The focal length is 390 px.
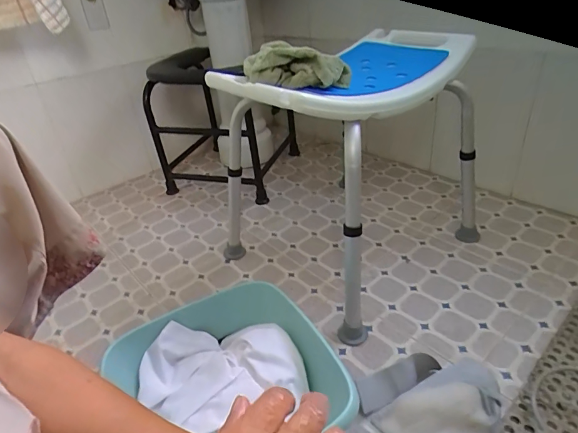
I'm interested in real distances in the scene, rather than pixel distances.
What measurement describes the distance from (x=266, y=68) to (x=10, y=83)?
894mm

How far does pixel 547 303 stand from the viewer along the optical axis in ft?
2.575

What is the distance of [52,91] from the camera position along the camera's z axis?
1.414m

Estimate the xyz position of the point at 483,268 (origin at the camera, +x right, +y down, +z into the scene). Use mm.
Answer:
(438, 116, 889)

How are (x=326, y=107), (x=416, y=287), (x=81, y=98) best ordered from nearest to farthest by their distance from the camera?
(x=326, y=107) < (x=416, y=287) < (x=81, y=98)

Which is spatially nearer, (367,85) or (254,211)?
(367,85)

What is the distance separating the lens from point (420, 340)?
73.2 centimetres

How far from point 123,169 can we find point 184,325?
0.975 metres

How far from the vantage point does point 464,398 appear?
56.3 cm

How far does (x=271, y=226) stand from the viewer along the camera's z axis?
1.114 meters

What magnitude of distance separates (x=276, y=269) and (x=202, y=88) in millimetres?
978

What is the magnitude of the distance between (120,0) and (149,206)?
71.9 centimetres

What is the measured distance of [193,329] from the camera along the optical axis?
707 mm

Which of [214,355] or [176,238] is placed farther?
[176,238]

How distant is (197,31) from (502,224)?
122.1cm

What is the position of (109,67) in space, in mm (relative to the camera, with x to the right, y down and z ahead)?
(-632, -522, 1384)

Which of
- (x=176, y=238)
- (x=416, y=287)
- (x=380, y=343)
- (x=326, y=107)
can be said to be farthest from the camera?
(x=176, y=238)

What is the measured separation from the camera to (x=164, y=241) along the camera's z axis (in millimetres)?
1109

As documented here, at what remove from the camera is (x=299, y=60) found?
658 mm

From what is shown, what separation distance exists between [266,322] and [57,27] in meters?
0.969

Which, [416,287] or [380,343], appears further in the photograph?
[416,287]

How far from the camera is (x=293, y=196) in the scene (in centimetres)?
124.0

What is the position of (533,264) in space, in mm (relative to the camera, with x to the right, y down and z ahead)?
(556, 110, 895)
